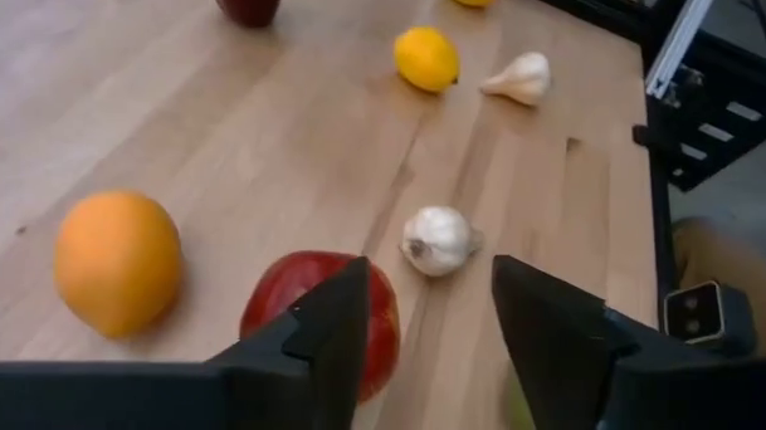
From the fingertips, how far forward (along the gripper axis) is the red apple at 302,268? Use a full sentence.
Measured along the approach axis, the fingertips are short of the red apple at 302,268 by 68mm.
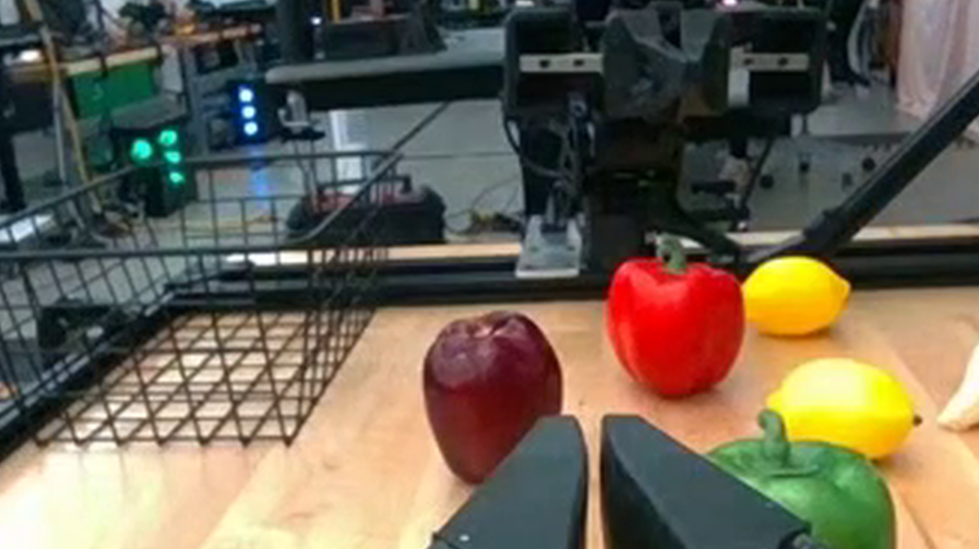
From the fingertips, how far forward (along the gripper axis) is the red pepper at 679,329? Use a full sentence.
Measured along the approach axis, the fingertips are short of the red pepper at 679,329 by 414mm.
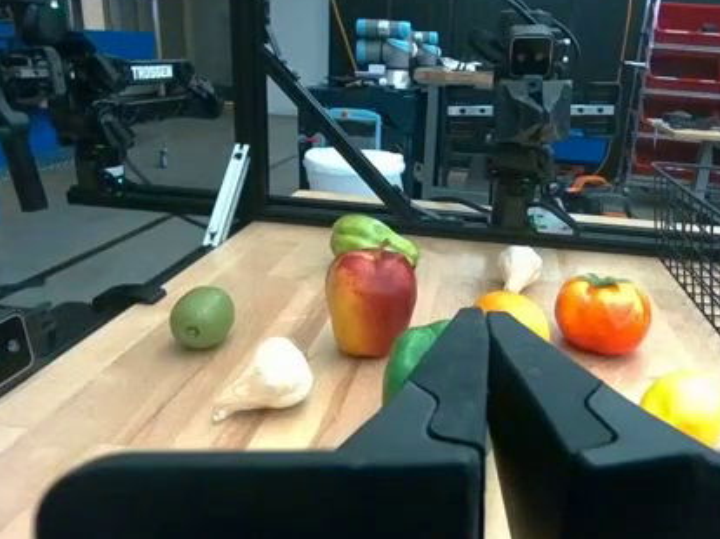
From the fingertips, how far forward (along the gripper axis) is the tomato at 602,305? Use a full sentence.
Measured along the approach axis, the fingertips are short of the tomato at 602,305 by 326mm.
